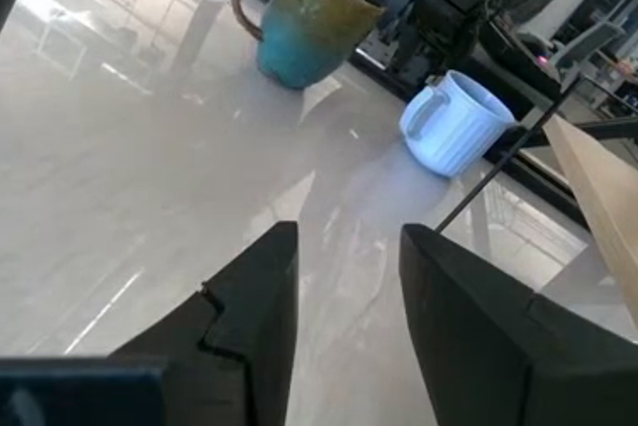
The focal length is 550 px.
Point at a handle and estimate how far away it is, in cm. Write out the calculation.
Position in the image: (430, 100)
Endpoints: (404, 133), (439, 90)
Span in pixels = sqrt((439 - 404)^2 + (133 - 90)^2) = 55 px
True span: about 5.9 cm
Depth = focal length * true span / span in pixels = 550 * 5.9 / 55 = 59.0 cm
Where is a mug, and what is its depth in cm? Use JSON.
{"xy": [321, 19], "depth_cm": 50.5}
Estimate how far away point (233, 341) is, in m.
0.061
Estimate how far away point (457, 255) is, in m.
0.089
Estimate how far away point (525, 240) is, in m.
0.584
